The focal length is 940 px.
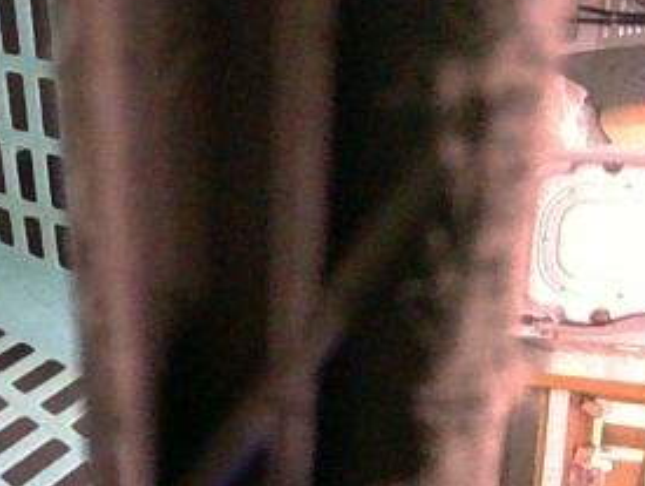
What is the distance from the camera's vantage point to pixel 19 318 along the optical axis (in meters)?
0.335

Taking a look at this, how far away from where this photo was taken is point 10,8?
286mm

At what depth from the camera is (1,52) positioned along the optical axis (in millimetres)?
294

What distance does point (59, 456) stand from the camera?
0.284 metres
